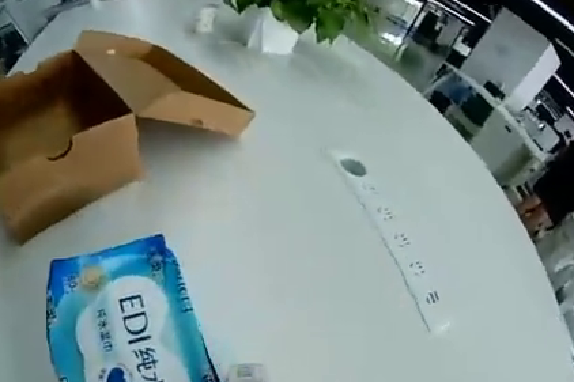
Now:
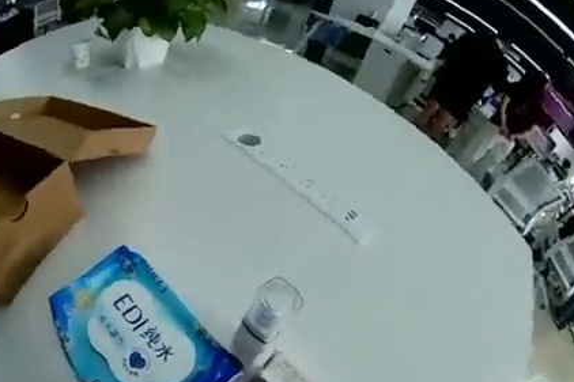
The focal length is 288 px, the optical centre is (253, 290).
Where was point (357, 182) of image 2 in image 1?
[449, 259]
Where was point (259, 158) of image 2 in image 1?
[357, 191]
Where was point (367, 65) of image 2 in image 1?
[485, 135]
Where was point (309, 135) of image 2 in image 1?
[417, 186]
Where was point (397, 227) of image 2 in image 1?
[473, 327]
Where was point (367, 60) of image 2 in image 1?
[485, 130]
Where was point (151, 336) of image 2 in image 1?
[146, 359]
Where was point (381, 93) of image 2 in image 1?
[492, 167]
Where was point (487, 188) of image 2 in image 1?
[559, 303]
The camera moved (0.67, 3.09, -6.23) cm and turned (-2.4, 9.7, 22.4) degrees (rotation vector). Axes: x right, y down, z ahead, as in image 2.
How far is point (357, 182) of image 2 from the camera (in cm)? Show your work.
In image 1: (449, 259)
Lens distortion: too large to triangulate
Estimated depth: about 45.1 cm
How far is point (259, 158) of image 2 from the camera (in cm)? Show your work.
In image 1: (357, 191)
Lens distortion: too large to triangulate
Estimated depth: about 42.2 cm
